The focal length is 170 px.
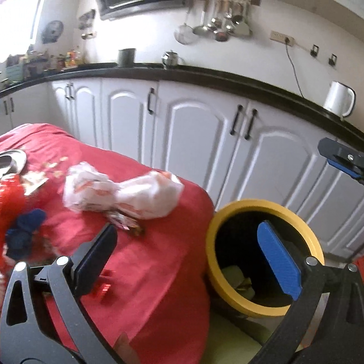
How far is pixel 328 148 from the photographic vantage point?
125 mm

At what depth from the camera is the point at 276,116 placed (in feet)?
1.788

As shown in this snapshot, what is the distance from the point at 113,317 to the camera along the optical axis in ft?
0.391

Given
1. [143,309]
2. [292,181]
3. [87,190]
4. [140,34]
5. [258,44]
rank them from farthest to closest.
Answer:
1. [140,34]
2. [258,44]
3. [292,181]
4. [87,190]
5. [143,309]

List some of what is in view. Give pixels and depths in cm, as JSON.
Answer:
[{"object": "yellow-rimmed bin", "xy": [213, 269], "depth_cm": 24.1}, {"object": "dark candy wrapper", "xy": [129, 225], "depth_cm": 20.0}, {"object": "red cloth", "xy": [157, 252], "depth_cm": 19.4}, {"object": "knotted white plastic bag", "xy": [124, 195], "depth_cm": 20.7}]

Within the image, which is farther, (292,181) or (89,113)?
(89,113)

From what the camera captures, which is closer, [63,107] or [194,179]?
[194,179]

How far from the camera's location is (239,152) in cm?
69.1

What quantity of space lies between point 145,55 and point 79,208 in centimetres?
145.4

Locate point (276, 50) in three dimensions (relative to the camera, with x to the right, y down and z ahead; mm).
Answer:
(614, -848, 744)

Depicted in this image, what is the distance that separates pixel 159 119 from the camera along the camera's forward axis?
0.778 m

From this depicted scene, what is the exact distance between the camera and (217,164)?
774 mm

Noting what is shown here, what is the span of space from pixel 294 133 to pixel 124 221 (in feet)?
2.128

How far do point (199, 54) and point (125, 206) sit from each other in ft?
4.097

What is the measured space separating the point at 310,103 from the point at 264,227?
46.19 inches

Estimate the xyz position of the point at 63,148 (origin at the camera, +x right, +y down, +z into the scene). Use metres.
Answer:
(-0.273, -0.075, 0.323)

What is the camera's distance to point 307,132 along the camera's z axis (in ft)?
1.676

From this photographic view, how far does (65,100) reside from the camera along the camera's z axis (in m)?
1.017
